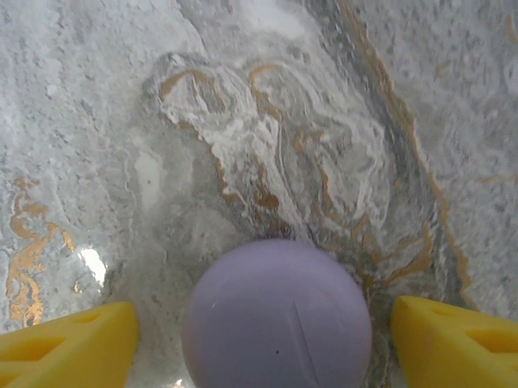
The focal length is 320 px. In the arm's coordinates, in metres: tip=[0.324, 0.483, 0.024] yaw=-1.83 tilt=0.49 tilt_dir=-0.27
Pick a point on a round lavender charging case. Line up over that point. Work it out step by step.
Round lavender charging case: at (277, 315)
Going straight down, the gripper lands at: (263, 313)
Offset right in the picture ≈ 0.003 m
Offset up in the picture ≈ 0.007 m
Picture right, in the arm's axes = (cos(yaw), sin(yaw)) = (cos(-1.83), sin(-1.83)) = (-0.256, -0.967)
Picture up, in the arm's axes = (-sin(yaw), cos(yaw)) = (0.967, -0.256)
Move = offset right × picture right + offset up × picture up = 0.003 × (-0.256, -0.967) + 0.007 × (0.967, -0.256) = (0.006, -0.005) m
New position = tip + move = (0.324, 0.483) + (0.006, -0.005) = (0.330, 0.478) m
Distance to move = √(0.006² + (-0.005)²) = 0.008 m
Lined up already (within 0.02 m)? 0.008 < 0.02, so yes
